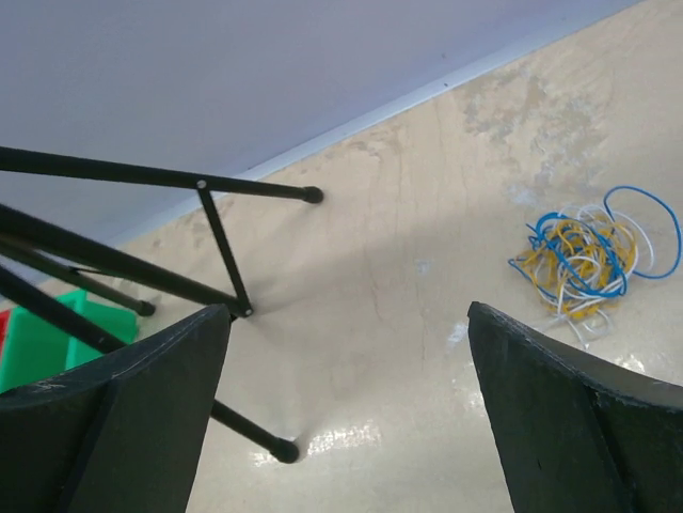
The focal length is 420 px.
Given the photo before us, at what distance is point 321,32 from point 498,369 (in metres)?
0.381

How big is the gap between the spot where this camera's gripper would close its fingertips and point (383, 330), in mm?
240

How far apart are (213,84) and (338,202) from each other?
0.572 feet

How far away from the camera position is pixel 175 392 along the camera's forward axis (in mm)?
105

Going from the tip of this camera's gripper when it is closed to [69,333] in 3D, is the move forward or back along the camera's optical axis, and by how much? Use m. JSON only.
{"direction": "forward", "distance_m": 0.093}

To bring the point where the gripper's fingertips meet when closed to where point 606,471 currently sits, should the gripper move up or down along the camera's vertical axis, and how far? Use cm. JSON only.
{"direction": "down", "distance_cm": 1.7}

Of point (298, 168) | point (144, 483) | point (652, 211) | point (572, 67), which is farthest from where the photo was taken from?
point (298, 168)

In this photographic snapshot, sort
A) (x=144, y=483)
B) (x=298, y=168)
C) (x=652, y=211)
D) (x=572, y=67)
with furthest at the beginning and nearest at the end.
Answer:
(x=298, y=168) > (x=572, y=67) > (x=652, y=211) > (x=144, y=483)

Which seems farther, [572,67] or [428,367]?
[572,67]

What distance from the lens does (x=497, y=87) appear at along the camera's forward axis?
0.419 metres

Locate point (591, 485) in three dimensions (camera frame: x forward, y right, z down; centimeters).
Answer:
(7.4, 4.3, 4.0)

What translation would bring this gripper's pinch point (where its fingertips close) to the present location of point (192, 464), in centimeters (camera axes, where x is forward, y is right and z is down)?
(-3.3, -4.3, 3.8)

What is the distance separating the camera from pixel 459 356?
0.350m

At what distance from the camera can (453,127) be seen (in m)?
0.425

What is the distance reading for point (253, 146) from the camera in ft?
1.655

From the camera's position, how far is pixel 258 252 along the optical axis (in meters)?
0.470

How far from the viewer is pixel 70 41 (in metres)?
0.362

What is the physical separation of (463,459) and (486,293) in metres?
0.134

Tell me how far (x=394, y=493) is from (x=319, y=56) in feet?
1.333

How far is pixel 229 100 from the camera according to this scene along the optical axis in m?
0.446

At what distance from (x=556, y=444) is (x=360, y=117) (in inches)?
17.45

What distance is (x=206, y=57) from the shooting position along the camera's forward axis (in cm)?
39.9

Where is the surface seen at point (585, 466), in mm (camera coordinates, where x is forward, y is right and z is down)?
(75, 43, 37)

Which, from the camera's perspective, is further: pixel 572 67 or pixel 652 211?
pixel 572 67

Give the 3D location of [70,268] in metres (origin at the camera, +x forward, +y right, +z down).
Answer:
(0.350, -0.235, 0.005)
